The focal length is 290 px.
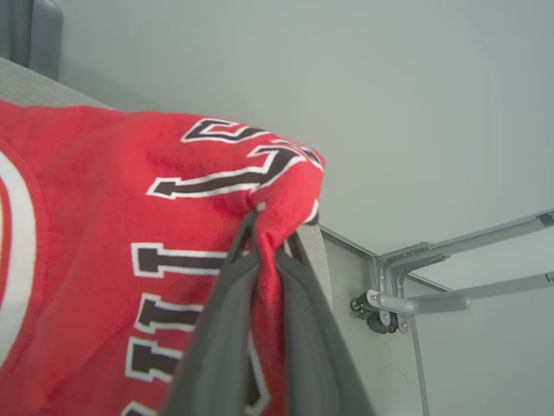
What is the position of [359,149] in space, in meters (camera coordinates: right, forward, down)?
(0.161, 0.555, -0.114)

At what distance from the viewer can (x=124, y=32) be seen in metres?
0.39

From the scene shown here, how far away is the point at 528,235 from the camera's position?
694mm

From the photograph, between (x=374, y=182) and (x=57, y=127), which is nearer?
(x=57, y=127)

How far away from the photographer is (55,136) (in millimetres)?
142

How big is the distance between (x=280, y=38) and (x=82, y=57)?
1.039 ft

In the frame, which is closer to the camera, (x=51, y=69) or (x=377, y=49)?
(x=377, y=49)

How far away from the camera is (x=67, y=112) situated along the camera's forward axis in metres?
0.15

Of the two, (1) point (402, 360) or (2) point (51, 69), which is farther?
(1) point (402, 360)

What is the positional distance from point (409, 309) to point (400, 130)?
592mm

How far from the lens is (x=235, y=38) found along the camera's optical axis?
39.0 cm

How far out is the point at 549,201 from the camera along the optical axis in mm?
625

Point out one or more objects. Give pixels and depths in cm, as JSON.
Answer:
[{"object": "caster", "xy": [375, 323], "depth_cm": 85.6}]

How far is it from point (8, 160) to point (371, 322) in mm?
925

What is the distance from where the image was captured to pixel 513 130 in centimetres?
48.4

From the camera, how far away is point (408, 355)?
33.30 inches

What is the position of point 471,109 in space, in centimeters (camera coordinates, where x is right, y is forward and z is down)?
(31.9, 46.0, -16.2)

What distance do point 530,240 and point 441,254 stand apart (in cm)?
20.8
